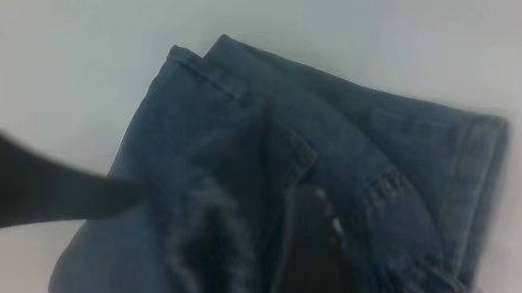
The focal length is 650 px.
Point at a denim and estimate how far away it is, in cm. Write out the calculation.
Position in the image: (239, 124)
Opposite edges: (111, 171), (499, 171)
Size in pixels = 499 - 111 = 388 px
Physical size ≈ 26.7 cm
Depth = focal length × physical size / size in pixels = 650 × 26.7 / 388 = 44.7 cm
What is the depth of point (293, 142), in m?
0.43
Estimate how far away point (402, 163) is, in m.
0.39
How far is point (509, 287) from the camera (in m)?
0.35
